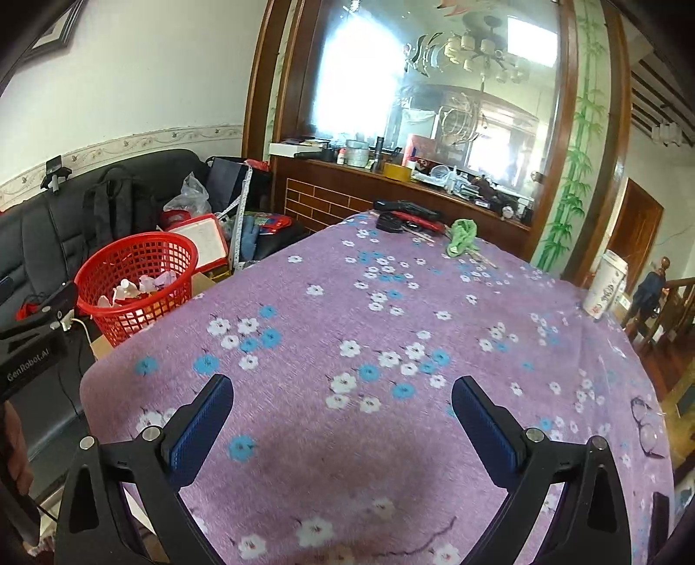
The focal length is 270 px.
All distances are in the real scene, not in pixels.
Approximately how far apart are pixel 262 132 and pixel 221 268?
1.01 m

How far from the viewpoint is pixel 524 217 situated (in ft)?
2.54

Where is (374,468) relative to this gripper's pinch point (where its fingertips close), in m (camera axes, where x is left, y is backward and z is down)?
(-0.024, -0.053, 0.099)

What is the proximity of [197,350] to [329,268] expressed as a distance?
252 mm

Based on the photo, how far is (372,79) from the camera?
925mm

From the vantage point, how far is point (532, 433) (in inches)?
2.44

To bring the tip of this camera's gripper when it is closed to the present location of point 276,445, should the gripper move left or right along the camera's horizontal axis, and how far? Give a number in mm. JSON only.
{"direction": "left", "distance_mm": 54}

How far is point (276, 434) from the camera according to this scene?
19.4cm

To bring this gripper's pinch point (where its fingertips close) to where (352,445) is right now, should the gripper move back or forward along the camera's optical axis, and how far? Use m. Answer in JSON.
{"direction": "forward", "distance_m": 0.069}

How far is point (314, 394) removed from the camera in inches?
9.26

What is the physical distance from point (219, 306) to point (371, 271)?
0.25 metres

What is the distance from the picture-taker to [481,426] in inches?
3.09

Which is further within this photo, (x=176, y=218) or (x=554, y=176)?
(x=176, y=218)

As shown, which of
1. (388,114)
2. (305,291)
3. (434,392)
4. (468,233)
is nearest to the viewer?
(434,392)

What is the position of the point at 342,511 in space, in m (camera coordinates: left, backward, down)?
(0.001, -0.147, 0.153)

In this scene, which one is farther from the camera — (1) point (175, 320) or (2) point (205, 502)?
(1) point (175, 320)

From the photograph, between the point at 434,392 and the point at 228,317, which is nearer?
the point at 434,392

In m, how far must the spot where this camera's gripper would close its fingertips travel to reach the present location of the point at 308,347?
0.16

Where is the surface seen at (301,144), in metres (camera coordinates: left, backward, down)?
(0.192, -1.076, -0.719)

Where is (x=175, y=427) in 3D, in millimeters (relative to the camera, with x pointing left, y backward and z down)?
(54, -66, 41)

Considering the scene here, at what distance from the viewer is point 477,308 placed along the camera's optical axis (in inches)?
16.06

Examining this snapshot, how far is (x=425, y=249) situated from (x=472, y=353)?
12.95 inches

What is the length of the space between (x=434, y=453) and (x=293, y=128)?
146.4 cm

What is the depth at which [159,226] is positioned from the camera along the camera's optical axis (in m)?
0.87

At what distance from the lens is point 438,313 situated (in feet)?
1.24

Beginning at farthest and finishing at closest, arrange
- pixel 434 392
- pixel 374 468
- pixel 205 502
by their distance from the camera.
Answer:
pixel 434 392, pixel 374 468, pixel 205 502

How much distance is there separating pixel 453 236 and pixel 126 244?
0.71 metres
